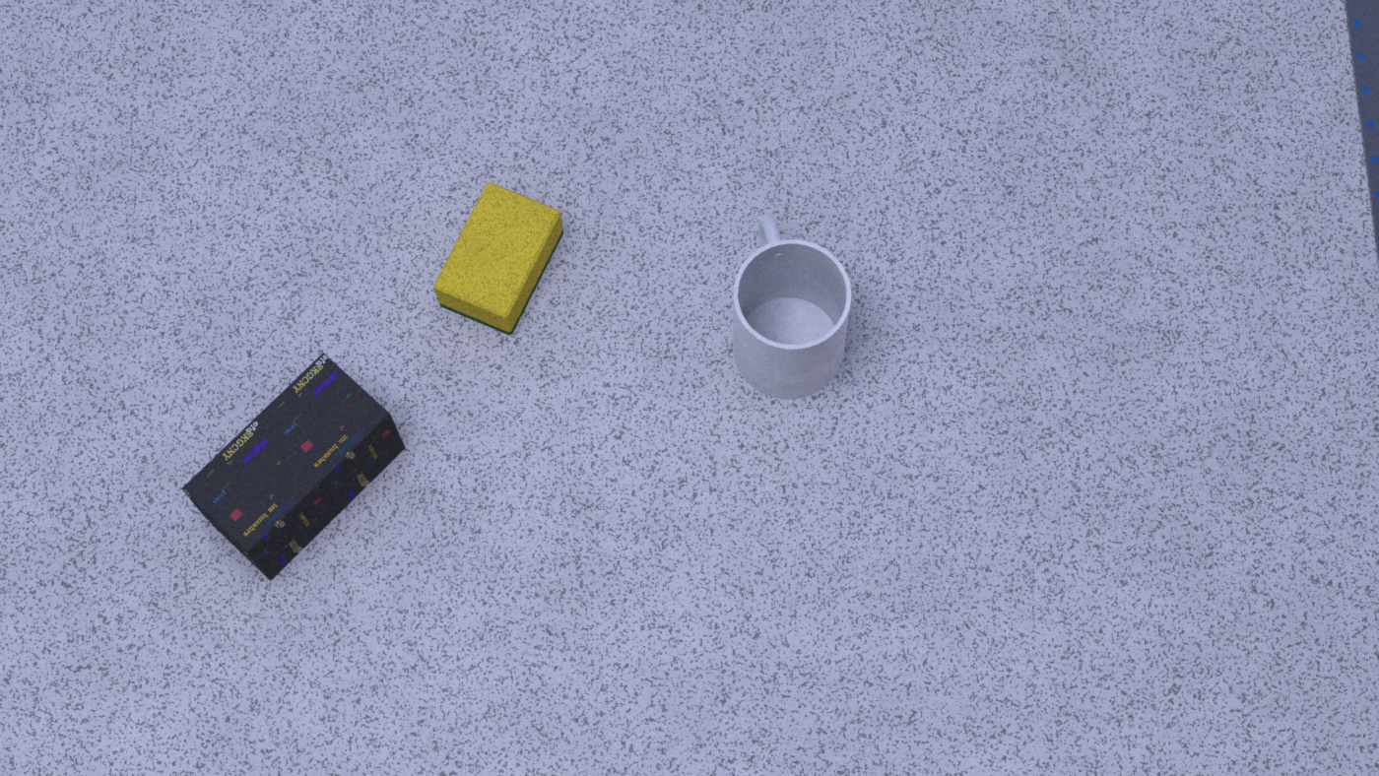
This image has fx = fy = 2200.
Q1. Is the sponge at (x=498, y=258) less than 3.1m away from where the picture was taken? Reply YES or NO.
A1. YES.

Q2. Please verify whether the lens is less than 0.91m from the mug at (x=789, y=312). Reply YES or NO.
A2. NO.

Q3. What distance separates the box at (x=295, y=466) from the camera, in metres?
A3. 1.4m.

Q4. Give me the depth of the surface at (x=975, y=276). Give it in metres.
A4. 1.6m.

